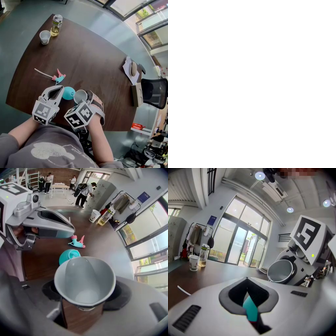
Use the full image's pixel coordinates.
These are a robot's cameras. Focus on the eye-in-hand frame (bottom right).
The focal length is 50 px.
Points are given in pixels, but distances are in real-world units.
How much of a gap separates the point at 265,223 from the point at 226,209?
2986mm

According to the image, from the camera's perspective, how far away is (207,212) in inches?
52.00

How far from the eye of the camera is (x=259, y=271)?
0.692 metres

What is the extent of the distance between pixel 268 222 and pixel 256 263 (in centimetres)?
354.6

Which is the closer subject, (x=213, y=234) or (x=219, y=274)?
(x=219, y=274)

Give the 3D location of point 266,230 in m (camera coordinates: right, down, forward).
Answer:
(1.173, -1.698, 3.799)

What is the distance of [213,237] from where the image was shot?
1.867m

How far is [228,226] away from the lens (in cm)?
225.4

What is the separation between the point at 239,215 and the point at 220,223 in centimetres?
121.2

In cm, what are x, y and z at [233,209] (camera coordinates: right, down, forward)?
(-99.5, -253.8, 224.2)

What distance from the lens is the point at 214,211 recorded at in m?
1.507

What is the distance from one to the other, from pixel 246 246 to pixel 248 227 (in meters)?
1.292

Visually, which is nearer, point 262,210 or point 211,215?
point 211,215

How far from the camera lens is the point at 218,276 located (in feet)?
0.859

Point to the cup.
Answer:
(281,271)

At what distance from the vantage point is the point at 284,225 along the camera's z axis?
4.086 metres

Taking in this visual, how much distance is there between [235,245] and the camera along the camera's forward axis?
8.468 feet

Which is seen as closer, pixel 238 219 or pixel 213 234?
pixel 213 234
